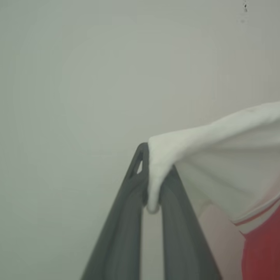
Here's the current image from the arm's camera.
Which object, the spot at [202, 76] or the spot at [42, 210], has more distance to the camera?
the spot at [42, 210]
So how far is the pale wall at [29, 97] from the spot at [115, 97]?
12.6 cm
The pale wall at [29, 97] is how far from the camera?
29.0 cm
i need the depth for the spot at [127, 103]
28.0 cm
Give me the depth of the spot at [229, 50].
25.1 cm
